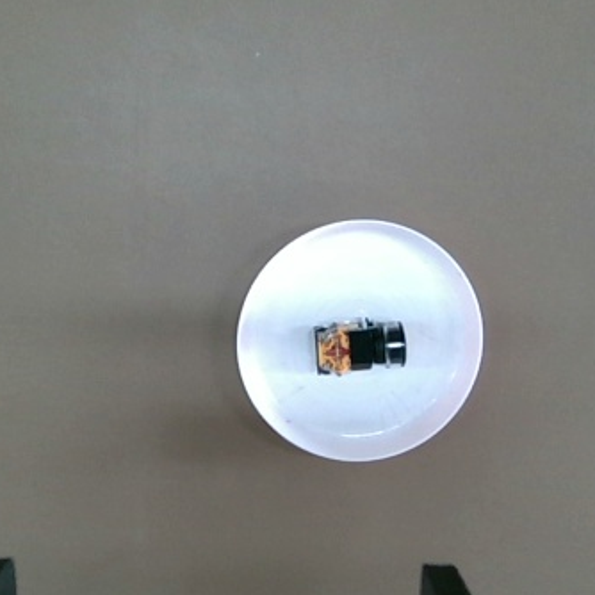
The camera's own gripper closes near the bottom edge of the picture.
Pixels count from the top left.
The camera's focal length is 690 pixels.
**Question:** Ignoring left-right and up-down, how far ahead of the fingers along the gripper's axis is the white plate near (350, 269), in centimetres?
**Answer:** 36.2

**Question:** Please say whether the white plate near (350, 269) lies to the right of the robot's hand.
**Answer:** Yes.

